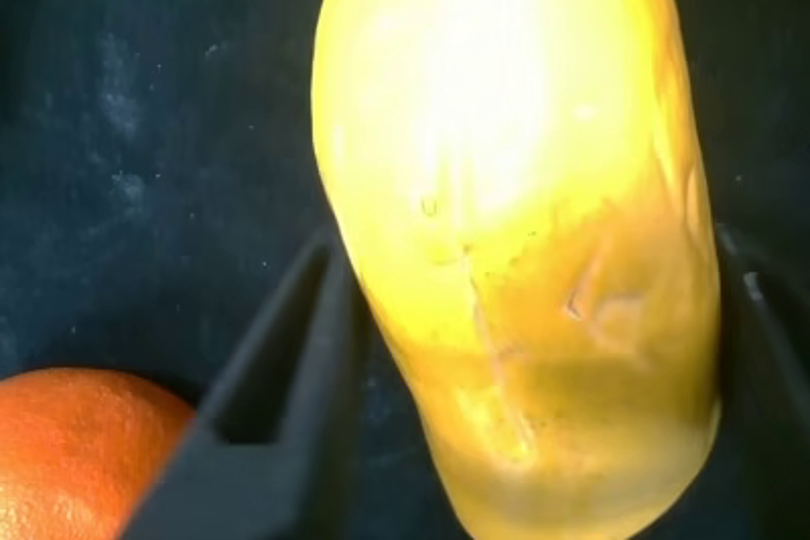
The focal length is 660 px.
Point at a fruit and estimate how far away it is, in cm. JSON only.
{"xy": [510, 204], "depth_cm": 8.9}
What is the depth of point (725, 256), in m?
0.118
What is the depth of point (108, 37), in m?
0.121
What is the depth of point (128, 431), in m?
0.124
